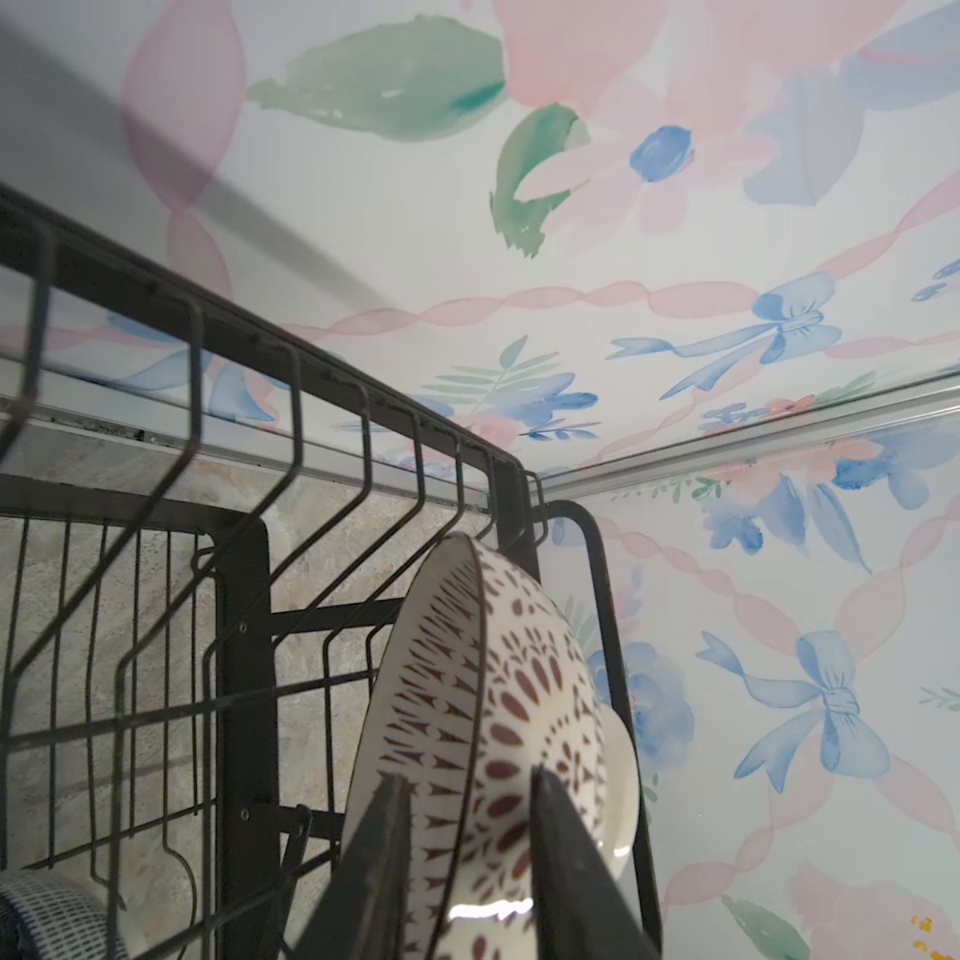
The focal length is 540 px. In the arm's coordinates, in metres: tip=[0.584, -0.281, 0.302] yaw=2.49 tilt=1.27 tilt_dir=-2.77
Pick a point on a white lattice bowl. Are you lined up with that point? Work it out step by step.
White lattice bowl: pixel (486, 705)
Where the gripper would land if lowered straight down: (472, 793)
Error right in the image: about -0.005 m (measured parallel to the ground, though from here the point appears right of the landing spot)
Error up in the image: about 0.013 m
Image right, in the arm's axes = (cos(yaw), sin(yaw)) = (cos(2.49), sin(2.49)) = (-0.795, 0.606)
Image up, in the arm's axes = (-sin(yaw), cos(yaw)) = (-0.606, -0.795)
Move = error right * image right + error up * image up = -0.005 * (-0.795, 0.606) + 0.013 * (-0.606, -0.795) = (-0.004, -0.013) m
Target = tip + move = (0.584, -0.281) + (-0.004, -0.013) = (0.580, -0.294) m
Length of the move = sqrt((-0.004)^2 + (-0.013)^2) = 0.014 m
Lined up (within 0.02 m)? 0.014 < 0.02, so yes
